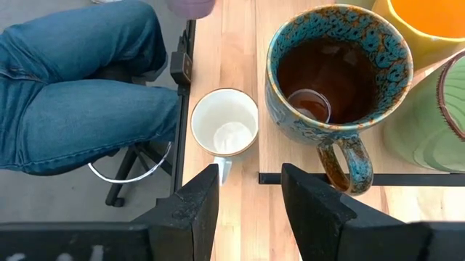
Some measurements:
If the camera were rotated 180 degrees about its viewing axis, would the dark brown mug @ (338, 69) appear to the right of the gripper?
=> No.
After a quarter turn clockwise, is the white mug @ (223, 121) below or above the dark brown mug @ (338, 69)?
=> Above.
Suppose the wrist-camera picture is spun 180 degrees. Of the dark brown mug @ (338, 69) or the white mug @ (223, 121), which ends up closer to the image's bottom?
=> The dark brown mug.
